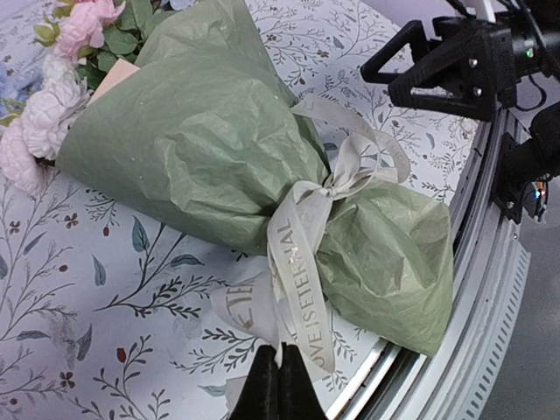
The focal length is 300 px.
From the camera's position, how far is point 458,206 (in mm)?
330

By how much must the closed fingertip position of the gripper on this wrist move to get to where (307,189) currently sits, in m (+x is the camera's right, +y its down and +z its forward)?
(0.020, -0.063, 0.106)

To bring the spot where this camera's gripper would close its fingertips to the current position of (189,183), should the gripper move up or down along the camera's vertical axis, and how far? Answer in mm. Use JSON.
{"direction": "up", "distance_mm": 66}

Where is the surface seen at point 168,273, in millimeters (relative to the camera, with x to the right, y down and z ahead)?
(-85, 53, 220)

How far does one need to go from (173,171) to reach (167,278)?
3.68 inches

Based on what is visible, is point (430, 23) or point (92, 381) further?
point (430, 23)

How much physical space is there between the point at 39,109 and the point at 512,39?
35.4 cm

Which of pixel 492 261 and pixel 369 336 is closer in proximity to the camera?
pixel 369 336

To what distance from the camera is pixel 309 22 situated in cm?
41.2

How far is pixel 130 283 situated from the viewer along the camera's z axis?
20.9 centimetres

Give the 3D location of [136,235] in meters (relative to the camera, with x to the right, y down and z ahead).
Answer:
(-0.115, 0.024, 0.225)

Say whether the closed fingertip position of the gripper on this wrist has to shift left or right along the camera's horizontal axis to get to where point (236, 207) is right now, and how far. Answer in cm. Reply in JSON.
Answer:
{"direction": "left", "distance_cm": 2.6}

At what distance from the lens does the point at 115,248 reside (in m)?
0.216

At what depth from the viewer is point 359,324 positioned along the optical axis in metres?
0.219

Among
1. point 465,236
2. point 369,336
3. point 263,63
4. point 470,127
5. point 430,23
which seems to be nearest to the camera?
point 369,336

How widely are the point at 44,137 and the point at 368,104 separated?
353mm

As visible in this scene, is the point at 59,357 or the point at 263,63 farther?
the point at 263,63

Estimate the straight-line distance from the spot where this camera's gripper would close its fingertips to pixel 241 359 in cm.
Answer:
13.3

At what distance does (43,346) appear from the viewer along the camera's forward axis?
0.550 ft

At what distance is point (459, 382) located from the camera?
232 millimetres

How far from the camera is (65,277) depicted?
0.195 metres

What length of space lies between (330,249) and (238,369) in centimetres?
11.5

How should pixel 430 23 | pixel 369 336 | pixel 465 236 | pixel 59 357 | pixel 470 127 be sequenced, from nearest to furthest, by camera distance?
pixel 59 357
pixel 369 336
pixel 465 236
pixel 470 127
pixel 430 23

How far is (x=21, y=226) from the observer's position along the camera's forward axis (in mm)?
198

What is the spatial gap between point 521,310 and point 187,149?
0.433 m

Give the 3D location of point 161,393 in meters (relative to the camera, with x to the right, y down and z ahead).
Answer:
(-0.086, 0.140, 0.181)

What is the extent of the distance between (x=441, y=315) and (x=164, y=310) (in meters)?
0.222
